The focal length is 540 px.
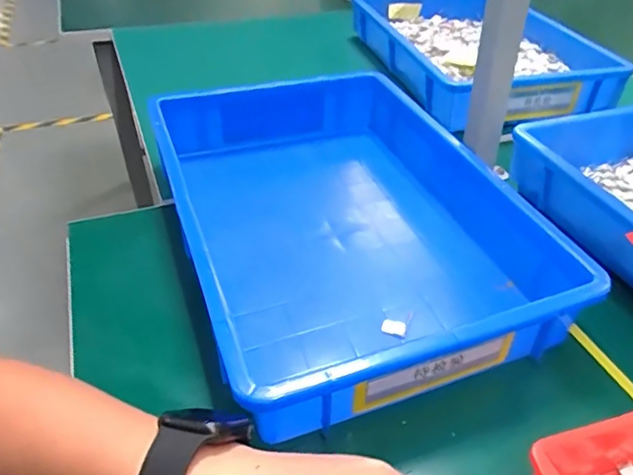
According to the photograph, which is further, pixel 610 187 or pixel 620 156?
pixel 620 156

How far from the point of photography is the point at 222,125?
2.109 ft

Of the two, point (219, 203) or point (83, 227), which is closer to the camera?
point (83, 227)

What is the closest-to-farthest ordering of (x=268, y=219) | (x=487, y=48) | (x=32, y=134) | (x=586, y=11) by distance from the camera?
(x=487, y=48) < (x=268, y=219) < (x=586, y=11) < (x=32, y=134)

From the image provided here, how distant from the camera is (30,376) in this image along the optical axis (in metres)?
0.31

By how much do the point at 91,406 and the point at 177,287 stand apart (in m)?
0.19

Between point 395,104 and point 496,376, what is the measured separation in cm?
37.1

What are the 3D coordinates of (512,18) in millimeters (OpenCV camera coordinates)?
(181, -202, 490)

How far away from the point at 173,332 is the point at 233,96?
0.30 meters

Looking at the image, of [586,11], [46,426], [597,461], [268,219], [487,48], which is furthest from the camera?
[586,11]

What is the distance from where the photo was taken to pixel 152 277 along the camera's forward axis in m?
0.49

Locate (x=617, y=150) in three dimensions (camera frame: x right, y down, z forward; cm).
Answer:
(36.1, -10.5, 62.7)

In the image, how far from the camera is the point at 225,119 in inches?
25.16

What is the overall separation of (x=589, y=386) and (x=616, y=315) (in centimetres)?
27.0

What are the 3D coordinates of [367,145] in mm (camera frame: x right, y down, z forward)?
(64, -115, 675)

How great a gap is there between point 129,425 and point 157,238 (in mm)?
263

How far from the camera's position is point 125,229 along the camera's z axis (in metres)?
0.54

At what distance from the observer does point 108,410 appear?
298 millimetres

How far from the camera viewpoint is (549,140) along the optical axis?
58.8 centimetres

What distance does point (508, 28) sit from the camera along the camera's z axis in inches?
19.53

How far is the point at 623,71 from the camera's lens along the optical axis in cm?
67.8

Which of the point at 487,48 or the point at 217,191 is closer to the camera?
the point at 487,48

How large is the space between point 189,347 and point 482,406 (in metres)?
0.23
